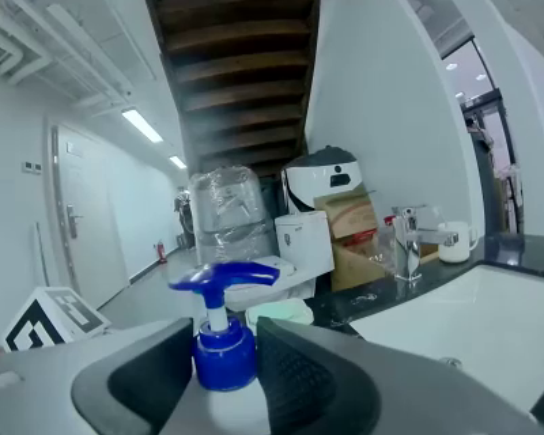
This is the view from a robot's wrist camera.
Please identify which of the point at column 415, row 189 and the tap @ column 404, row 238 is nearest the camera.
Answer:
Pretty sure it's the tap @ column 404, row 238.
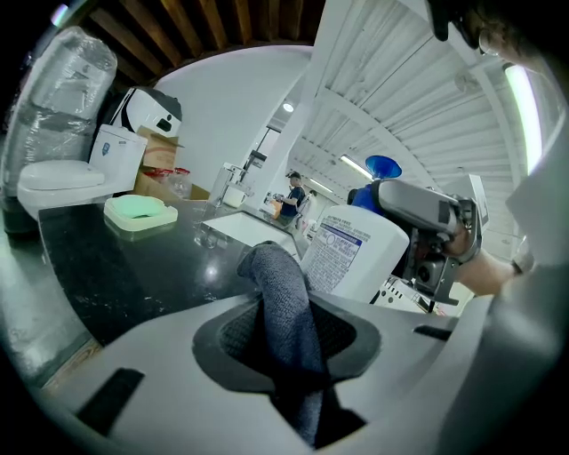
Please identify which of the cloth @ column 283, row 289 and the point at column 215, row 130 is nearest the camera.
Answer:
Pretty sure it's the cloth @ column 283, row 289.
